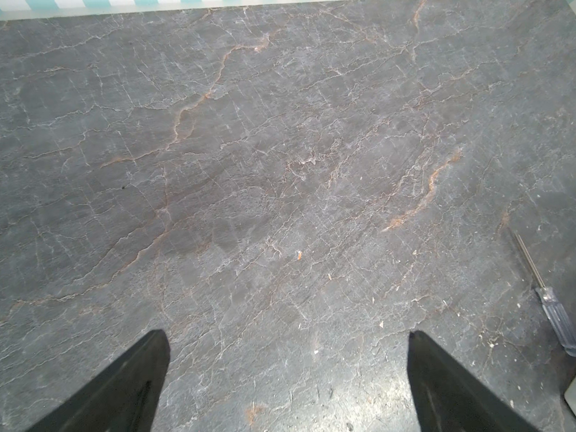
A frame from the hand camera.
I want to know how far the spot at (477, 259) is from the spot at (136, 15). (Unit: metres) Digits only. 0.515
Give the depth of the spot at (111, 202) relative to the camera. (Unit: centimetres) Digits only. 24.0
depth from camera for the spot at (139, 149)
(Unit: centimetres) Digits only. 25.7
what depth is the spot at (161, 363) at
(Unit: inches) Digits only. 3.7
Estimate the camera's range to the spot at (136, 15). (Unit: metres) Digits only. 0.295
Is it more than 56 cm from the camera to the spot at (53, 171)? No.
